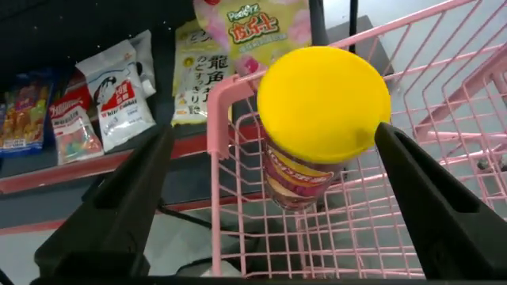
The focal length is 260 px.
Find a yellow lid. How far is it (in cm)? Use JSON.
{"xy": [325, 98], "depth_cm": 12.5}
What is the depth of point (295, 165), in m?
0.142
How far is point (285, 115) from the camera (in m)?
0.126
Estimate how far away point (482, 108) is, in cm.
79.6
